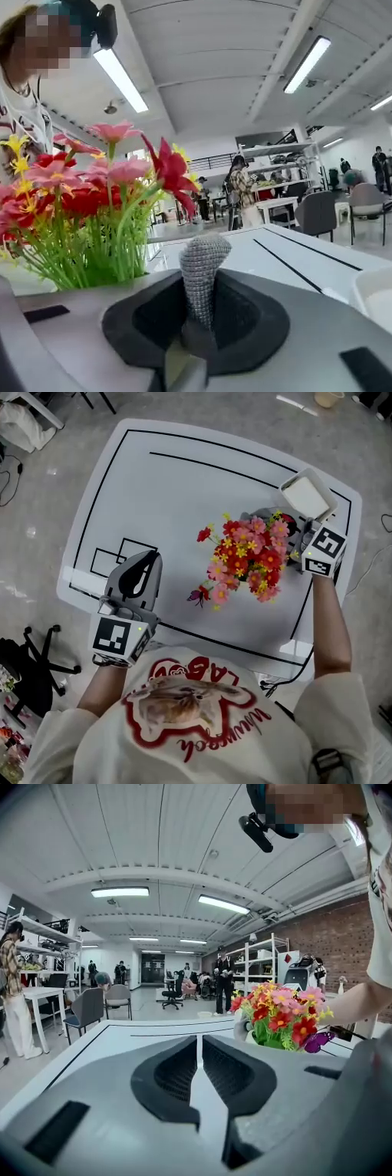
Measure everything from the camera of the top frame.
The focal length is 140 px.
Work out how far point (316, 224) is from the camera's viewpoint. (Unit: metres) Digits only. Answer: 1.09
Is the distance from the camera to point (258, 246) greater than the distance to point (131, 89)? Reply YES or NO. Answer: NO.
whats closer to the camera point (307, 212) or point (193, 93) Answer: point (307, 212)
Not the pixel distance, the real one: how far is point (193, 93) from point (316, 224)? (Unit: metres) Digits only. Answer: 2.79
depth of point (85, 115)
(Unit: metres) Digits only. Answer: 2.13
Tell me how far into the scene point (252, 86) sits, measured from the camera. (Unit: metres) Digits only. Answer: 2.26
Judging from the image, how far is point (258, 246) from point (85, 115)? (Unit: metres) Digits only. Answer: 3.35
In three-dimensional space, how far apart are point (307, 212) and point (131, 89)? (Unit: metres) Digits only. Answer: 2.50
